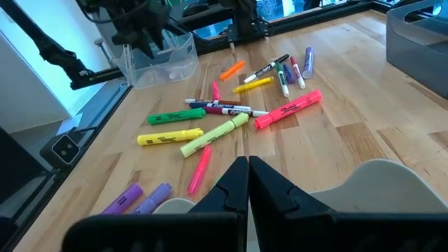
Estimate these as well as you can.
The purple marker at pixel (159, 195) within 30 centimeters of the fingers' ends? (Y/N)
Y.
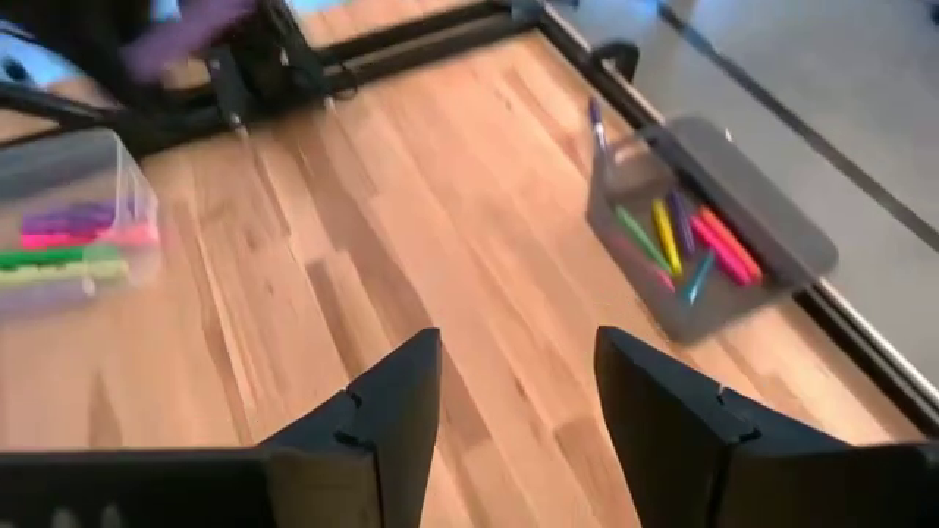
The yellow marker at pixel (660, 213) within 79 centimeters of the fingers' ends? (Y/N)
Y.
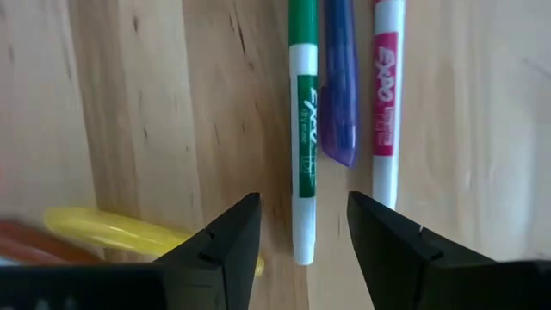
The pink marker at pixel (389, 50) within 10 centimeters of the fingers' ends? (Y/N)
Y.
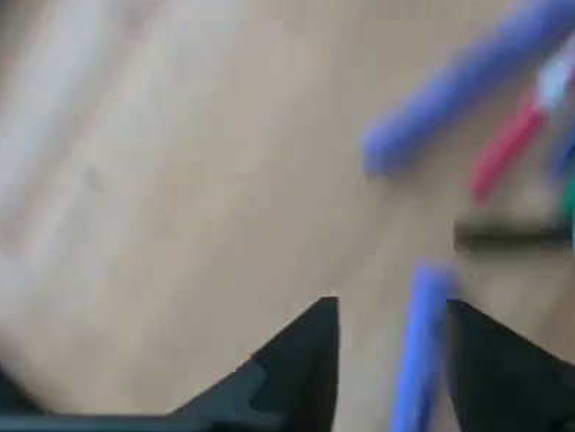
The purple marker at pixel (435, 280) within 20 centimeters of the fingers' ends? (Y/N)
Y.
